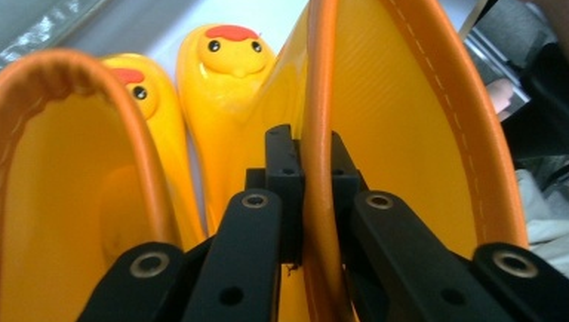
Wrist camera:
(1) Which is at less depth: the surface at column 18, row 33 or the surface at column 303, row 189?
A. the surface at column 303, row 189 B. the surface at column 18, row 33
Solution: A
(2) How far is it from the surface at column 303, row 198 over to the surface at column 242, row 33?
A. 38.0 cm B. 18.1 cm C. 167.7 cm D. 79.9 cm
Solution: B
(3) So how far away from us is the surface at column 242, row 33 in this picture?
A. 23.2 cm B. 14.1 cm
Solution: A
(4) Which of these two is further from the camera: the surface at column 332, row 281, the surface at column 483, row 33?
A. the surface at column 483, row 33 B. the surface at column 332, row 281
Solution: A
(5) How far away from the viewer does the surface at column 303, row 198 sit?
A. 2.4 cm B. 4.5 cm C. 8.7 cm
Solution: C
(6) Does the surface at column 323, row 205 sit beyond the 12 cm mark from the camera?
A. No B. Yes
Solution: A
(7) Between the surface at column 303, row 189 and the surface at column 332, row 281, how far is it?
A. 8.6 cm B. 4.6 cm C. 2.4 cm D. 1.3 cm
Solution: C
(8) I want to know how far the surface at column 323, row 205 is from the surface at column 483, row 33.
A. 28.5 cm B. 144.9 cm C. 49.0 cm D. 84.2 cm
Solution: B
